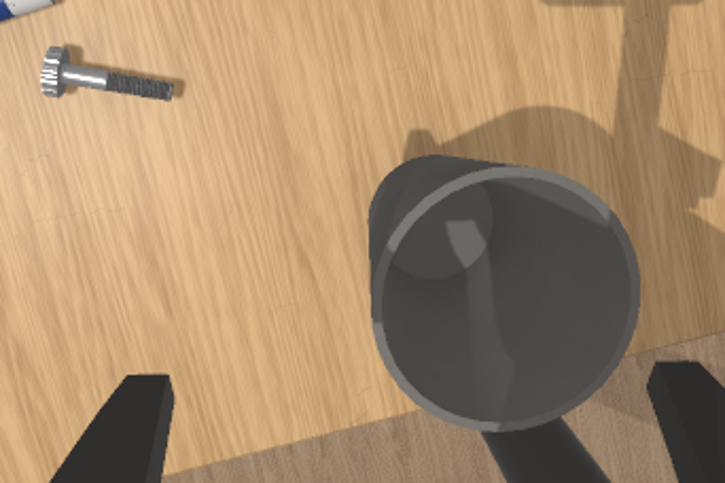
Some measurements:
How far am I from the cup, measured at the fingertips? Tell me briefly.
About 19.2 centimeters.
Is the bolt less than 10 centimeters from the gripper's fingertips?
nope
tool tip to pixel (x=478, y=426), distance please
Tell me briefly.
Estimated at 12.2 centimeters.
Pixel (x=488, y=100) closer than 40 centimeters to the fingertips?
yep
